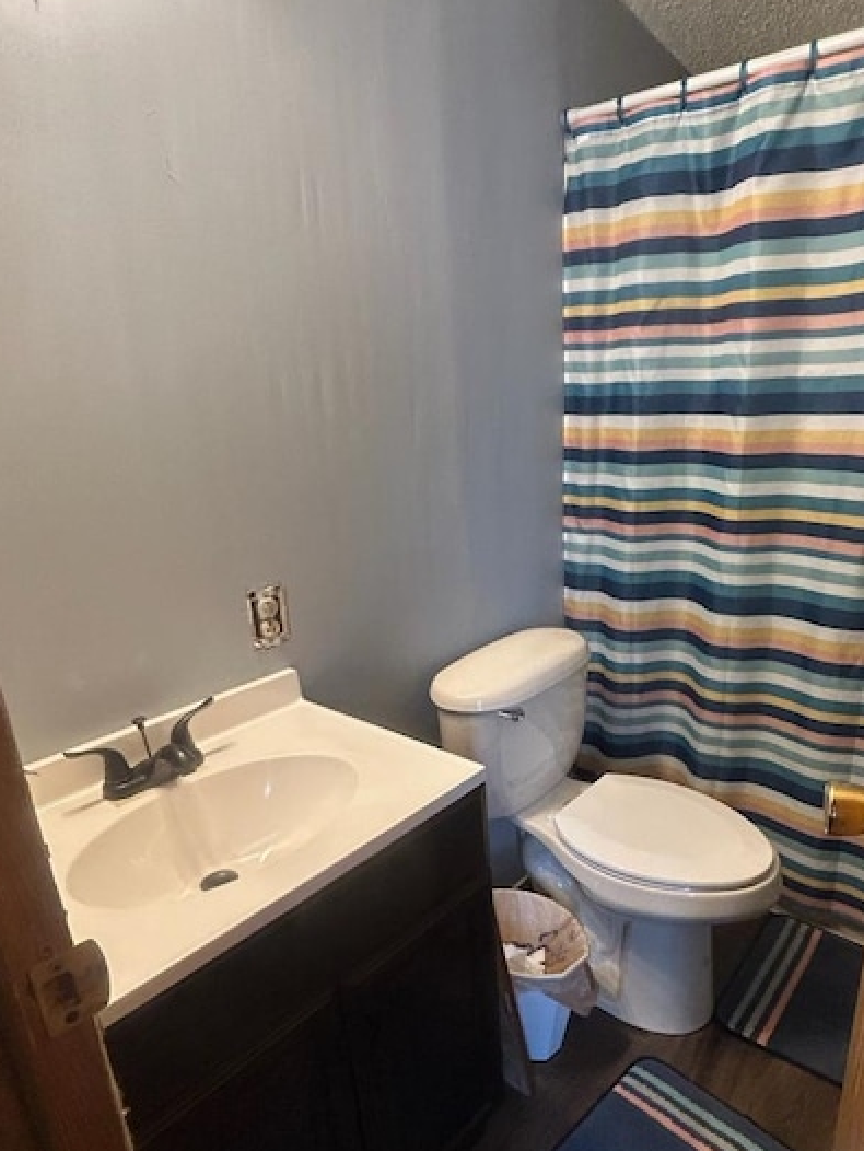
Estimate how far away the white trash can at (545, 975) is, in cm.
161.8
